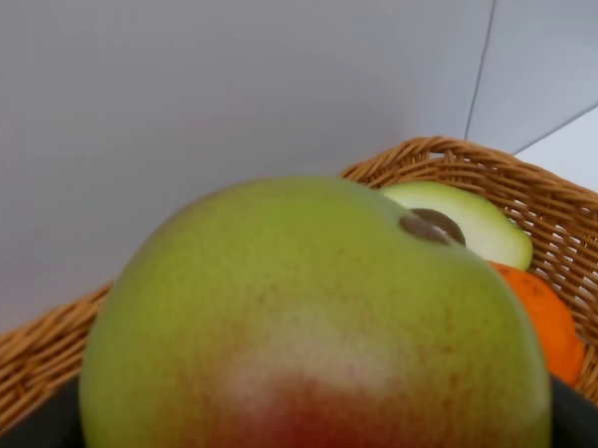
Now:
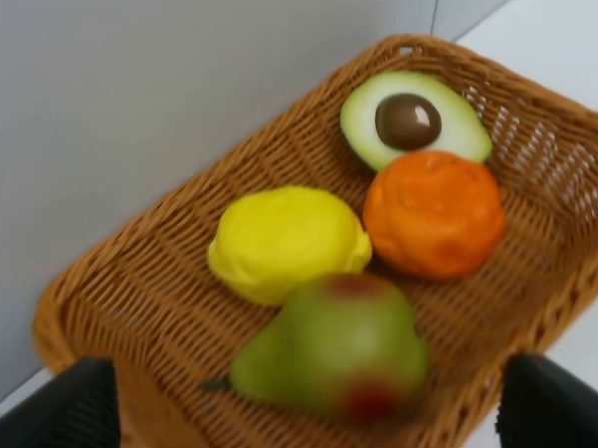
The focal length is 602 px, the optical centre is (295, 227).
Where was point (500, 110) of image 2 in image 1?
[556, 227]
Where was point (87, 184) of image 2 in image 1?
[3, 243]
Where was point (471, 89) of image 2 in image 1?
[517, 201]
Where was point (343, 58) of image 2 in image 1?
[362, 155]
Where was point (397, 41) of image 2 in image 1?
[425, 144]
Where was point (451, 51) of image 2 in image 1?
[492, 155]
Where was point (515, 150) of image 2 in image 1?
[576, 279]
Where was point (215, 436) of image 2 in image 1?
out of view
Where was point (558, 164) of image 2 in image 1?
out of view
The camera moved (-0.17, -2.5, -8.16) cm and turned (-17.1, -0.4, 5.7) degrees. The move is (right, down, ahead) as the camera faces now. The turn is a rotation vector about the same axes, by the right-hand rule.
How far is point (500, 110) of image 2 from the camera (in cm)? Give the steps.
Same point in image 1: (556, 227)
Lens distortion: small
Corrected for the turn = (556, 227) rotated by (17.1, 0.4, -5.7) degrees = (564, 13)
Shift in y = 13 - 110 = -97 px
Pixels from centre = 13 - 227 = -214 px
Depth = (focal length * move down - pixels from centre * move ahead) / shift = (602 * (-2.5) - (-214) * (-8.16)) / (-97) = (-1505 - 1746.24) / (-97) = -3251.24 / (-97) = 33.5 cm
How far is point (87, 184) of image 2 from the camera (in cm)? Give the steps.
Same point in image 1: (3, 243)
Lens distortion: small
Corrected for the turn = (3, 243) rotated by (17.1, 0.4, -5.7) degrees = (-7, 90)
Shift in x = -7 - 87 = -94 px
Pixels from centre = -7 - 295 = -302 px
Depth = (focal length * move right - pixels from centre * move ahead) / shift = (602 * (-0.17) - (-302) * (-8.16)) / (-94) = (-102.34 - 2464.32) / (-94) = -2566.66 / (-94) = 27.3 cm
